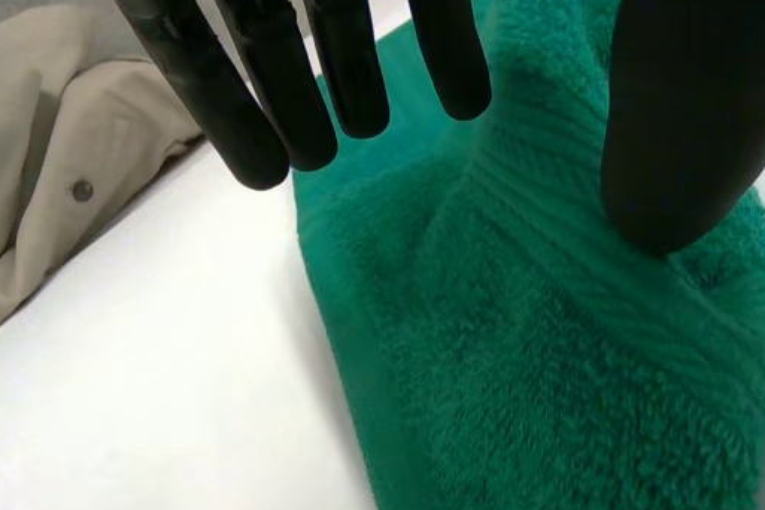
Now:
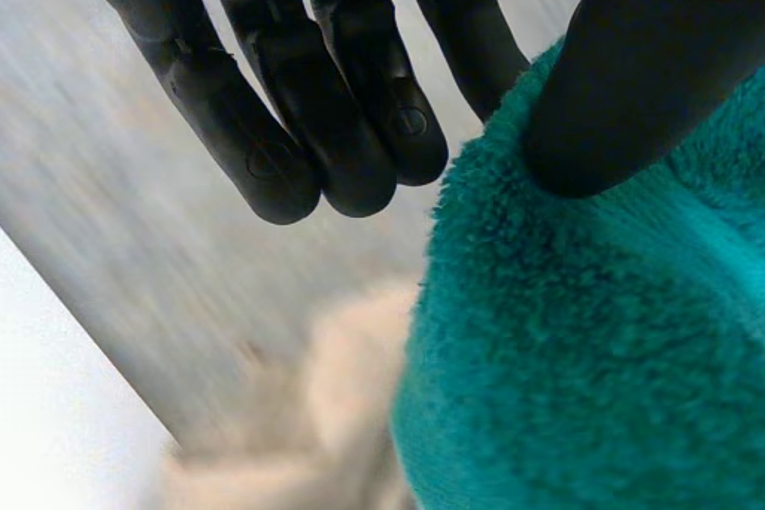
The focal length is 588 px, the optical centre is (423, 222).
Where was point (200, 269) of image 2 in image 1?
out of view
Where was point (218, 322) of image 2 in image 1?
out of view
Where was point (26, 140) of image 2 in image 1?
out of view
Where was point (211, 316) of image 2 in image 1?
out of view
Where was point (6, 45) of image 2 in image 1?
out of view
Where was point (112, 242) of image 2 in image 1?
out of view
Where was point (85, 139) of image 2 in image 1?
out of view
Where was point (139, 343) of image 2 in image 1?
out of view
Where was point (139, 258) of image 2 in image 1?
out of view
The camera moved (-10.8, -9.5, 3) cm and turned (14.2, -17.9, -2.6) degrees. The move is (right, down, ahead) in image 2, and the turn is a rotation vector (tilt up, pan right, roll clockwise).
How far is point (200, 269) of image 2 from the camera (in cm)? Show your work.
Match in image 1: out of view, so can't triangulate
Estimated depth ≈ 58.3 cm
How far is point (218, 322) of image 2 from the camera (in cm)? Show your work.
Match in image 1: out of view, so can't triangulate
Estimated depth ≈ 59.2 cm
